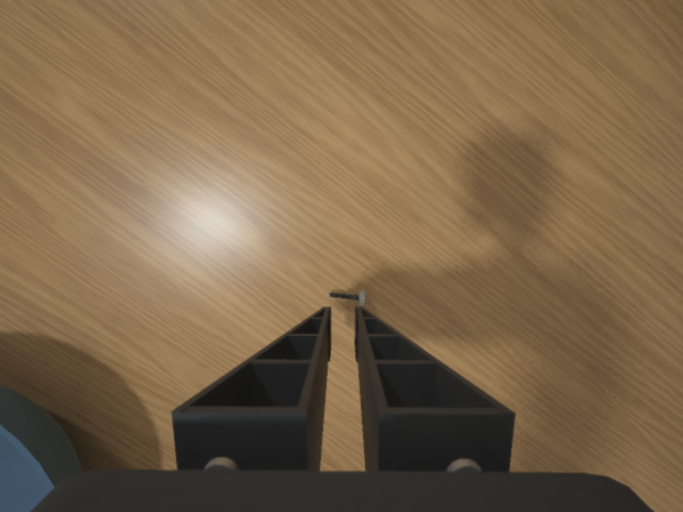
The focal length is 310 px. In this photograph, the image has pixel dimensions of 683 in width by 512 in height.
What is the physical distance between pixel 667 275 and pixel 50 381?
0.307 m

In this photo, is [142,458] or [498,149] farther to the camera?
[142,458]

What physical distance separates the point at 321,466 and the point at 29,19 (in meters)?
0.244

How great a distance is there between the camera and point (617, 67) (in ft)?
0.435

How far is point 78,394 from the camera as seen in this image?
15.4 centimetres

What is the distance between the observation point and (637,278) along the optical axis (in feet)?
0.484

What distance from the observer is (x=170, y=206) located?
5.52 inches

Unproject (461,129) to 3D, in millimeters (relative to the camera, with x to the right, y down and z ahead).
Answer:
(53, -56, 136)

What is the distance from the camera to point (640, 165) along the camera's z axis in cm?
13.9

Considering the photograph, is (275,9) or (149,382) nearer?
(275,9)

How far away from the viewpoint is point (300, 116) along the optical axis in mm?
135

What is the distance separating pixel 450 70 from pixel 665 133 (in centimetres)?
10.1

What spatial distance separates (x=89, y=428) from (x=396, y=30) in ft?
0.791

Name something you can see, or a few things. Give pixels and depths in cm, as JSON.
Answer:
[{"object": "bolt", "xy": [350, 297], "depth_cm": 14.2}]

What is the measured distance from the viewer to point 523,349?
0.500 ft

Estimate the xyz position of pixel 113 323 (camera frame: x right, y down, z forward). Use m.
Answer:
(-0.111, 0.033, 0.149)

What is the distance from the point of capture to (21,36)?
0.422 feet
